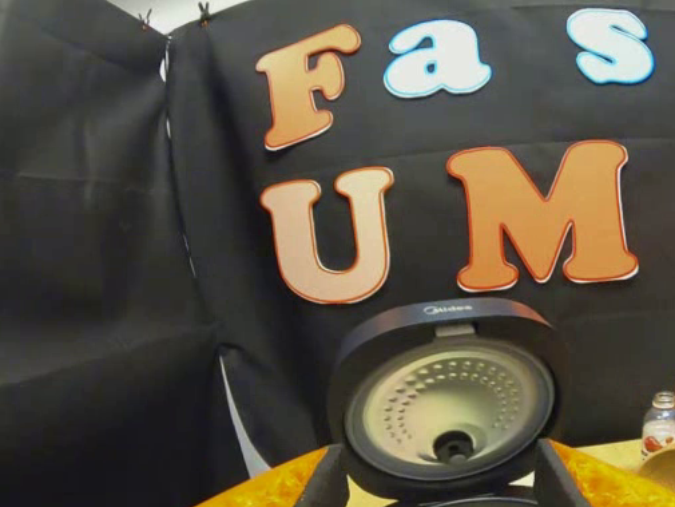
point <599, 384> distance from viewpoint (m): 0.707
pixel of the bottle: <660, 423>
